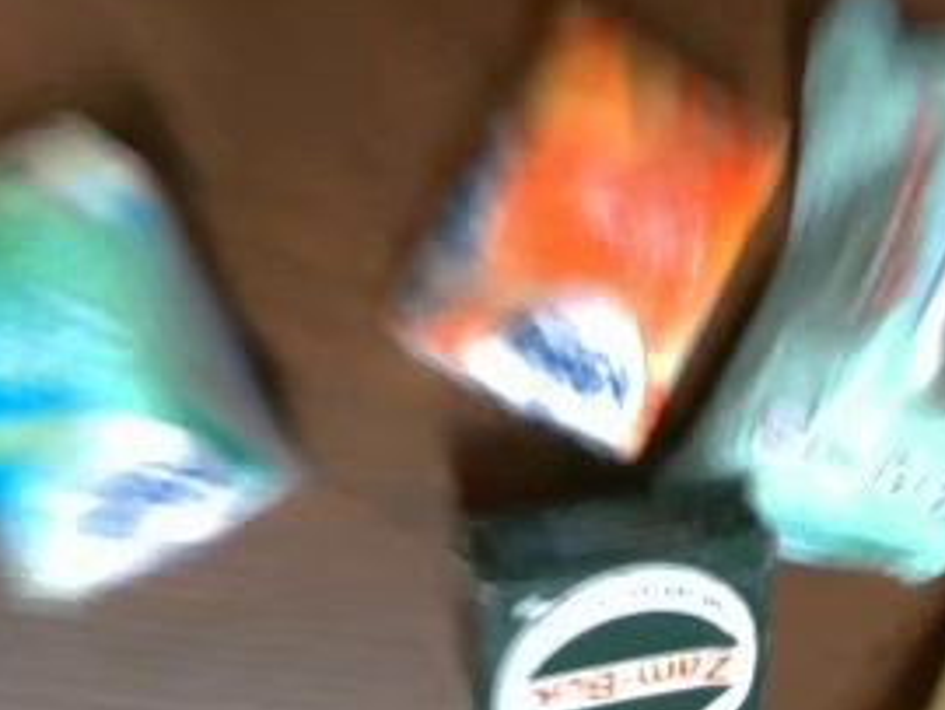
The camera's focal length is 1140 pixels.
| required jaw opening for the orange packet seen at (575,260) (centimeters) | 5.4 |
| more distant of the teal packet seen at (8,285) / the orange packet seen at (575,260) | orange packet |
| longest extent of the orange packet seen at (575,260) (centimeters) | 7.6 |
